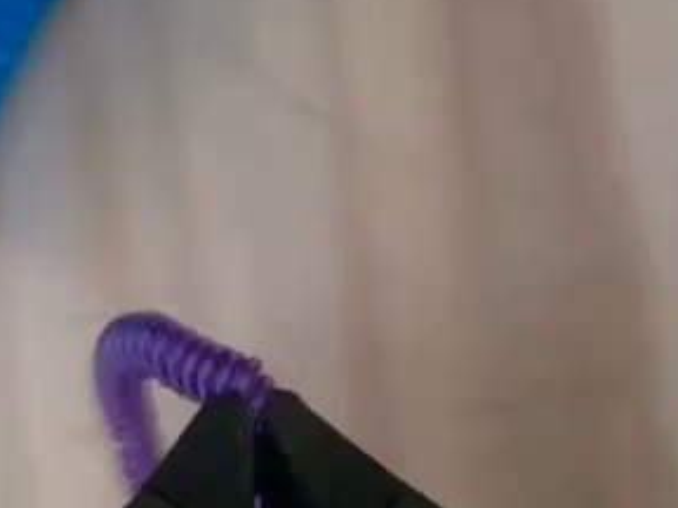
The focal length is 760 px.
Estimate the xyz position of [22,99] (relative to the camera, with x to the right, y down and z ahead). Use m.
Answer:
(-0.081, -0.040, 0.186)

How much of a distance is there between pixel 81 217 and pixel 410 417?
9.0 centimetres

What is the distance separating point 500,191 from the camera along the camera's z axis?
153mm

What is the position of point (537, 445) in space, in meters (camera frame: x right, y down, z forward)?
(0.036, 0.035, 0.147)

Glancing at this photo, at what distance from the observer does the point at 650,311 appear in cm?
14.5

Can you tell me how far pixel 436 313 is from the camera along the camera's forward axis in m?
0.154

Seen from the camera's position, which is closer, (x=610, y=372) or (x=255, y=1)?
(x=610, y=372)

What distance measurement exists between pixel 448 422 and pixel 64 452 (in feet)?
0.297

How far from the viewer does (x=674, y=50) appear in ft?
0.485

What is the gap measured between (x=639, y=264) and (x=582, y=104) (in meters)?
0.031

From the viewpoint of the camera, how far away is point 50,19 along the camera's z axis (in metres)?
0.185

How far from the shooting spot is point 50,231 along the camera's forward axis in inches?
7.10

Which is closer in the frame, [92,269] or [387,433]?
[387,433]

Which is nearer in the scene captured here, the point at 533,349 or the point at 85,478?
the point at 533,349

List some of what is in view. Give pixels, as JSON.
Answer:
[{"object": "purple coil", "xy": [175, 349]}]

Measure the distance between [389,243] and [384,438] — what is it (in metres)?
0.039

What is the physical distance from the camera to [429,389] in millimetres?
153

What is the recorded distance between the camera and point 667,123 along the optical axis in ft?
0.483
